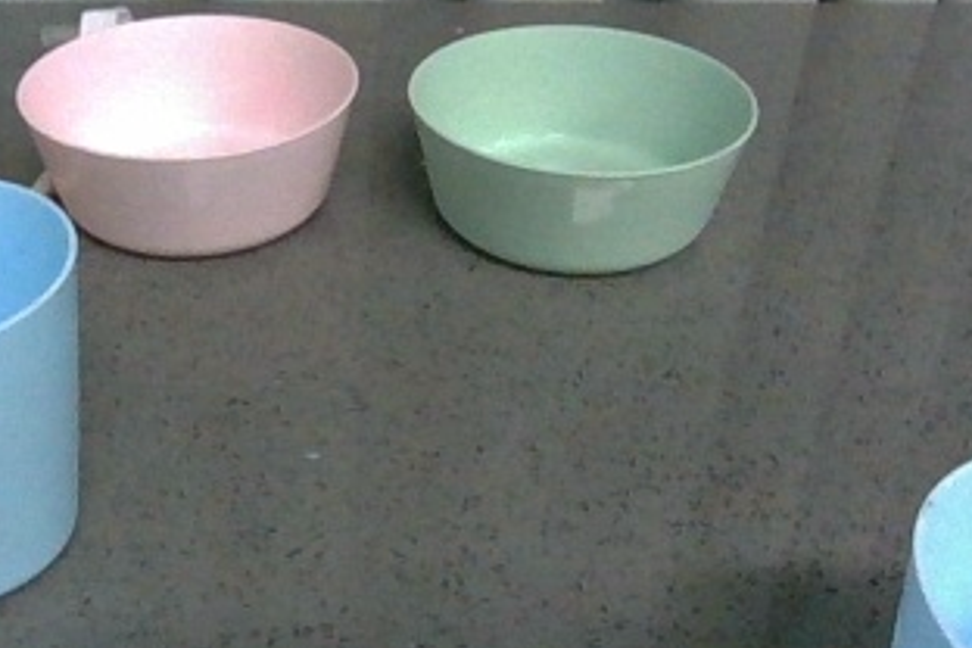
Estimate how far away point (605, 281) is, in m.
0.405
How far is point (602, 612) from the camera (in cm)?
29.2
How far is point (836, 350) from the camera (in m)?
0.379
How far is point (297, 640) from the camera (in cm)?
28.4
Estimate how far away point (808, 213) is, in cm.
45.0
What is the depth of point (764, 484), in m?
0.330
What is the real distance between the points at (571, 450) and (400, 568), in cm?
6.7
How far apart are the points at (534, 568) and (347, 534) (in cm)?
4.8
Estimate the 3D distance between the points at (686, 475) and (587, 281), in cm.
9.2
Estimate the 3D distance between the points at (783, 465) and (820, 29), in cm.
34.4
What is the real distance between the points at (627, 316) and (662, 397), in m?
0.041
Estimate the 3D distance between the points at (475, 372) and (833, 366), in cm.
11.0
